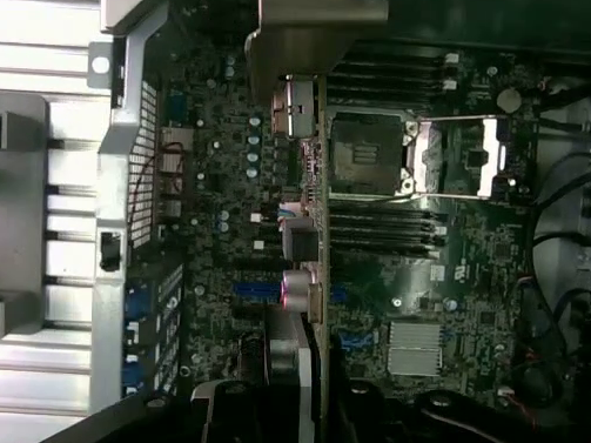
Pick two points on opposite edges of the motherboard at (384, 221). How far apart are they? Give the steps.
Physical size ~ 29.0 cm
Opposite edges: (169, 209), (522, 229)
Size in the image = sqrt((522 - 169)**2 + (229 - 209)**2) = 354 px
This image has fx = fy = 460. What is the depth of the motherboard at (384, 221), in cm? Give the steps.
Depth = focal length * physical size / size in the image = 460 * 29.0 / 354 = 37.7 cm
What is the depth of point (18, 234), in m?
0.396
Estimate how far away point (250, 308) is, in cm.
38.7
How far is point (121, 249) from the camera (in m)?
0.234
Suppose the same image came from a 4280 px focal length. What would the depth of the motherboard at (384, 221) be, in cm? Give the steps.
Depth = focal length * physical size / size in the image = 4280 * 29.0 / 354 = 350.6 cm
